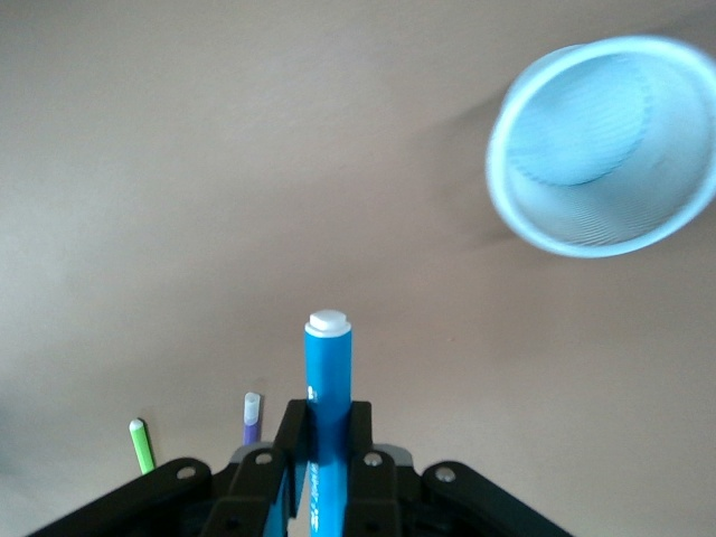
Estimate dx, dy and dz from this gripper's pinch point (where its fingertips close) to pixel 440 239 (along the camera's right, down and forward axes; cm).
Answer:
(6.9, -8.2, 15.6)

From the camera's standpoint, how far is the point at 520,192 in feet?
0.826

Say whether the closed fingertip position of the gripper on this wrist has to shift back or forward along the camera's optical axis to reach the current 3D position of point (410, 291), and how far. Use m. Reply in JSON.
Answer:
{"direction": "forward", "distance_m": 0.184}

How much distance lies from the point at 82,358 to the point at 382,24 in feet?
1.665

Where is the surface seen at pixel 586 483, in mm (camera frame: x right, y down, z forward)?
(205, 194, 389)

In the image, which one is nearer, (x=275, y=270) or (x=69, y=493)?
(x=275, y=270)

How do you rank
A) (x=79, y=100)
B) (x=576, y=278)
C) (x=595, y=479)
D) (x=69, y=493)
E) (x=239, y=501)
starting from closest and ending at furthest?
(x=239, y=501)
(x=576, y=278)
(x=79, y=100)
(x=595, y=479)
(x=69, y=493)

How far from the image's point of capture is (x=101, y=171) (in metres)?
0.380

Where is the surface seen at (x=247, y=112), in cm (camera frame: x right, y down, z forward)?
(-8.3, -11.6, 31.6)

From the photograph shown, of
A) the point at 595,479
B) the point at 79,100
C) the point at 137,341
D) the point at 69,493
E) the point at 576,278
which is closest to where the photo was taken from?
the point at 576,278

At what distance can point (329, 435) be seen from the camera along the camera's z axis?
0.495ft

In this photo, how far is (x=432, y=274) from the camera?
335mm

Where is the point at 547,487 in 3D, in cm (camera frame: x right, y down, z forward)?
(17.6, 20.4, 40.4)

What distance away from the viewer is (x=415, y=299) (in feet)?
1.146

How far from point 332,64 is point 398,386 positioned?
273 millimetres

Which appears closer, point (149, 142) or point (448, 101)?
point (448, 101)

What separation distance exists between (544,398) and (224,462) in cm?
39.2

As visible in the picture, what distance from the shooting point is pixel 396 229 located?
0.326 metres

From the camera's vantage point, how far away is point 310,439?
15.3 cm

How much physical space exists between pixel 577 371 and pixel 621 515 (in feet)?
0.559

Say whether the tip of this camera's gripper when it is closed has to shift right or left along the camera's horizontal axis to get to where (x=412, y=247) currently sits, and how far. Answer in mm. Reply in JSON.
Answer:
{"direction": "right", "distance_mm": 50}

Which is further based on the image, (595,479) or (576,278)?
(595,479)

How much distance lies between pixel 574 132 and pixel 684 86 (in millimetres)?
82

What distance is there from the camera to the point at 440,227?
1.036ft

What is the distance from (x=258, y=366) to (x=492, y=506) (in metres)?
0.368

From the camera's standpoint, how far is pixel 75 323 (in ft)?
1.620

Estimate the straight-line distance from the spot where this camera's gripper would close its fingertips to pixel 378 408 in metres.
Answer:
0.266
